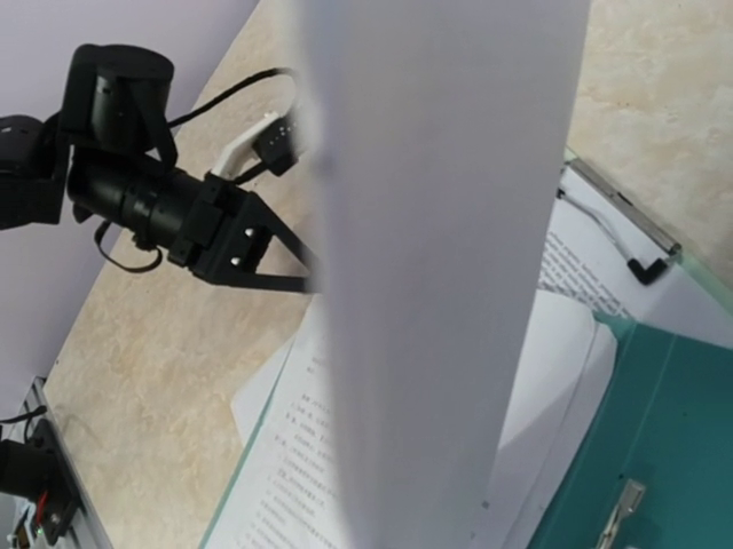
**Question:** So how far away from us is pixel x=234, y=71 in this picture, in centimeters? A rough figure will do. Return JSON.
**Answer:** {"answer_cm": 77}

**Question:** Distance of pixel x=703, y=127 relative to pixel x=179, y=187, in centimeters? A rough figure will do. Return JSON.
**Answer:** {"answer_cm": 33}

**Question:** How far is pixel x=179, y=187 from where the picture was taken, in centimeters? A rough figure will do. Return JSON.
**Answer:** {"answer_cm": 40}

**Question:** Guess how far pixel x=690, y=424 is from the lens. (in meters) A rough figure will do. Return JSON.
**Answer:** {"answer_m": 0.24}

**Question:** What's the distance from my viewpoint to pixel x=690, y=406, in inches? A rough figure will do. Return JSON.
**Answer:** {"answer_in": 9}

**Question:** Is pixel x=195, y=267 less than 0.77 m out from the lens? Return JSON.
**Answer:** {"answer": true}

